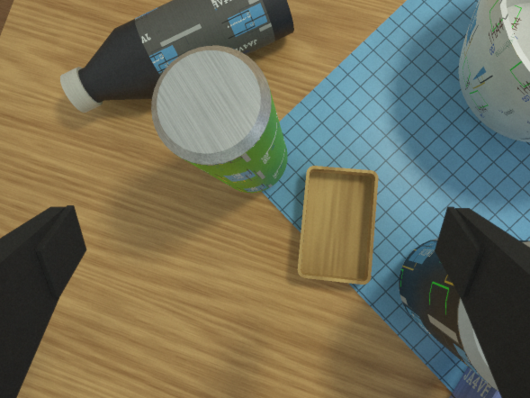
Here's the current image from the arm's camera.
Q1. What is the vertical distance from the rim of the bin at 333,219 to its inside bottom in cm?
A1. 1.5

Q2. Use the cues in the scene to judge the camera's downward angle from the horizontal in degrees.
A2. 82

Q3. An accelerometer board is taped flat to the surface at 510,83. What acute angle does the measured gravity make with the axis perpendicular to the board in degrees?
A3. 85

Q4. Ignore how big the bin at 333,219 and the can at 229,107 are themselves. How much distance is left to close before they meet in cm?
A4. 1.6

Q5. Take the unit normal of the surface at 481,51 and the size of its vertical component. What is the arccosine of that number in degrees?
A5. 84

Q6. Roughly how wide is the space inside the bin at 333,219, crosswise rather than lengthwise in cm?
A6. 4.5

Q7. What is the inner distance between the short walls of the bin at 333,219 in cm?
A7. 7.3

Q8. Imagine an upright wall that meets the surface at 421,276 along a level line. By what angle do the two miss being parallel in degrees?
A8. 0

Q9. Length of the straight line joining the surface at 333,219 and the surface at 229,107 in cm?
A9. 14.7

